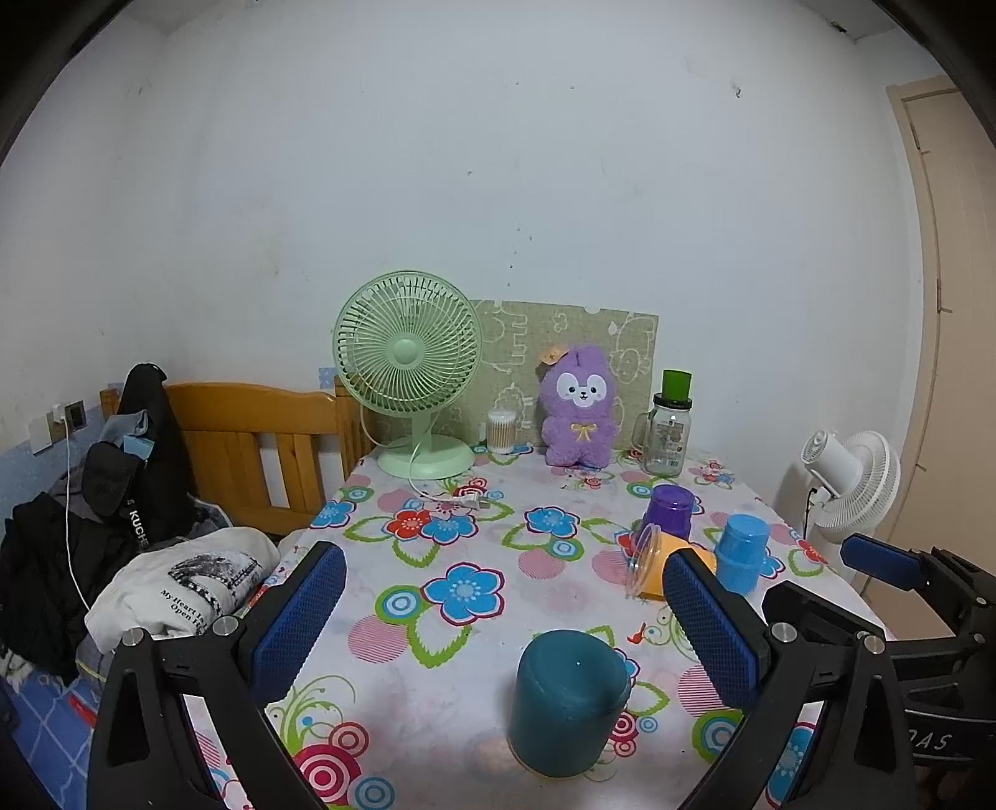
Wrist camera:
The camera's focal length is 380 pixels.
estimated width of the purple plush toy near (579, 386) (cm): 12.3
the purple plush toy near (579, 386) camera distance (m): 0.673
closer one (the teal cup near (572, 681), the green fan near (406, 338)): teal cup
